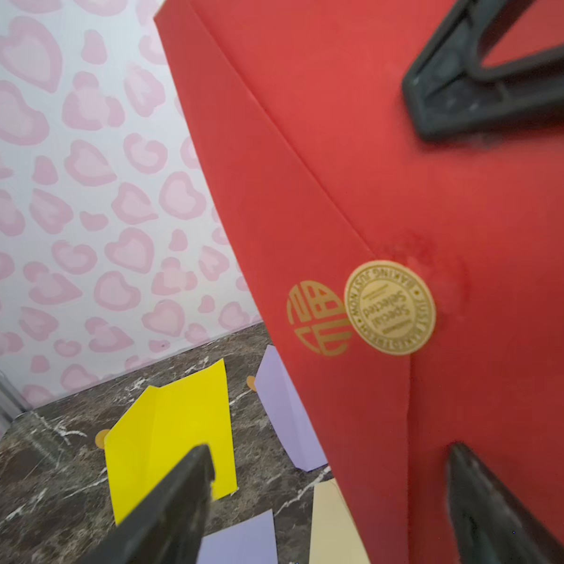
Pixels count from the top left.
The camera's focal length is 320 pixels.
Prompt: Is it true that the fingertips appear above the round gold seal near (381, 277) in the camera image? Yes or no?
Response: no

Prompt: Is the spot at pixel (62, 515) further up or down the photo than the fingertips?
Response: down

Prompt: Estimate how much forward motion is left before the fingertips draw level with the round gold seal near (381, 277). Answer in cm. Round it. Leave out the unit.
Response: 1

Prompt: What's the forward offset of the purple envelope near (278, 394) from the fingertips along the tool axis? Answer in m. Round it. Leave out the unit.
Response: 0.26

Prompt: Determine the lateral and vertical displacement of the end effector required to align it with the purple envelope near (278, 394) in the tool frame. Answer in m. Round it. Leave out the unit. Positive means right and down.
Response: [-0.07, 0.24]

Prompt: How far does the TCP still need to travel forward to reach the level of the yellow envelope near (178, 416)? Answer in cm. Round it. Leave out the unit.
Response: 26

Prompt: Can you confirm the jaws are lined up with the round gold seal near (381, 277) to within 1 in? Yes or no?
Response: no

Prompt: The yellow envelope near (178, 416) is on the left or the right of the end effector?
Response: left

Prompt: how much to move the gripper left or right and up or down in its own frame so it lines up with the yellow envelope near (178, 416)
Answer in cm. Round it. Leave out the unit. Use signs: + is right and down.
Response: [-21, 28]

